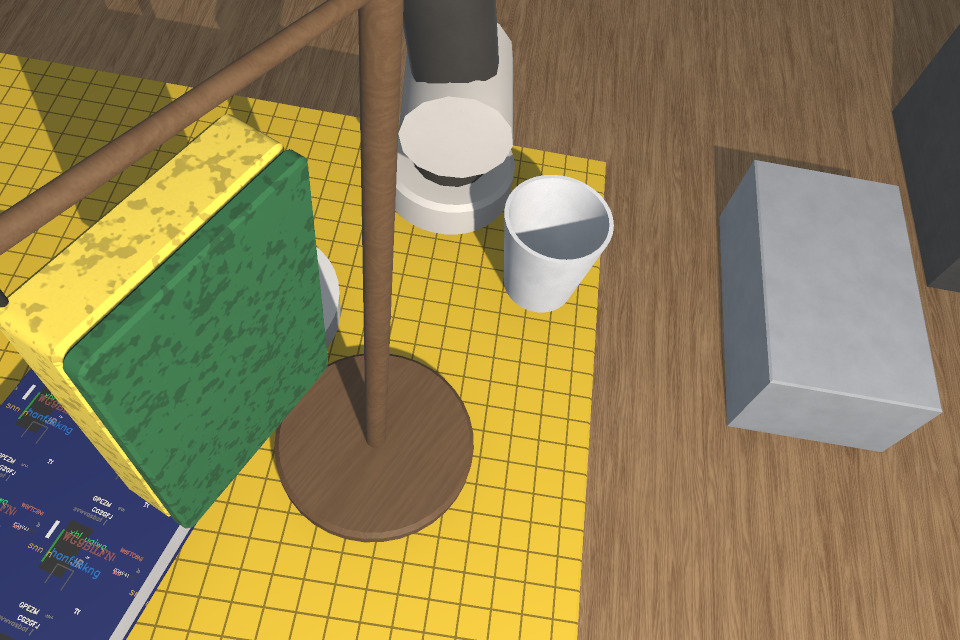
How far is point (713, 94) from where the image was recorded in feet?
6.827

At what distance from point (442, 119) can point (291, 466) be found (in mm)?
240

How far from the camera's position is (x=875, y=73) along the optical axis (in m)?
2.203

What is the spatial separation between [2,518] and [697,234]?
1.620 meters

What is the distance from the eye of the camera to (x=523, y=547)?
1.619 ft

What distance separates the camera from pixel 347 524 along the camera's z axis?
474 millimetres

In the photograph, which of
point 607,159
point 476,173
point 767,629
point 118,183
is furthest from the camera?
point 607,159

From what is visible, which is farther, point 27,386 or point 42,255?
point 42,255

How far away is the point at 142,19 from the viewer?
1974mm

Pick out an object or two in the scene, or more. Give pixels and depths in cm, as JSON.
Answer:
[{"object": "cup", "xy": [552, 232], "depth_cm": 58.5}]

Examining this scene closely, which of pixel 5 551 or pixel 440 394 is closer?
pixel 5 551

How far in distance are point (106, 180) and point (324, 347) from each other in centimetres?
11.5

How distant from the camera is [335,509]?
18.81 inches

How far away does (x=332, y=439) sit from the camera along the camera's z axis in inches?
19.69

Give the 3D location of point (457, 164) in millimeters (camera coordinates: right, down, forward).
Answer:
(-16, -108, 550)

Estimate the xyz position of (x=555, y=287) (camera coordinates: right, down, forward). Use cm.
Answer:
(5.2, -2.2, 54.3)

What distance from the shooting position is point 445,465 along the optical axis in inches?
19.69

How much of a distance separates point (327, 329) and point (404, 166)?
0.145m
